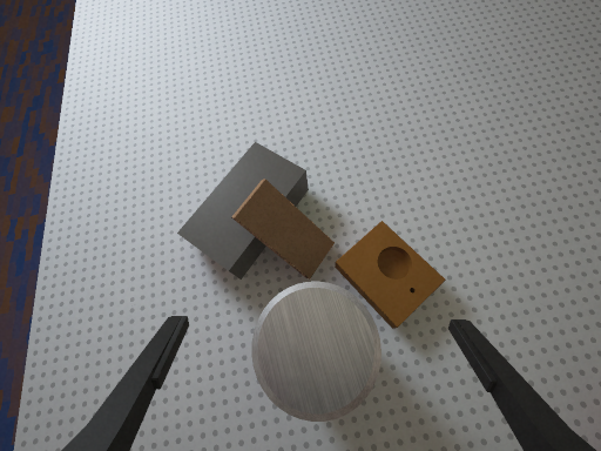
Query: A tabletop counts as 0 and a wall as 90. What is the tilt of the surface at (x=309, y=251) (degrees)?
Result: 38
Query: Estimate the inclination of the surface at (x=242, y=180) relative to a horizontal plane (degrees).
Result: 0
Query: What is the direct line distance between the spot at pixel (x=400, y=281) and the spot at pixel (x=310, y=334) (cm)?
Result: 13
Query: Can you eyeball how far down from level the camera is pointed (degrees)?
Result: 69
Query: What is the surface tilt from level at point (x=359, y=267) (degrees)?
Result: 0
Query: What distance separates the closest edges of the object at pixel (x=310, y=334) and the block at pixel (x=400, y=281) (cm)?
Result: 2
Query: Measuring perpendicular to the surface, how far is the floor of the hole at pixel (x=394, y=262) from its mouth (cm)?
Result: 1
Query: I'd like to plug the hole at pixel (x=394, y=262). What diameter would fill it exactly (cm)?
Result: 3
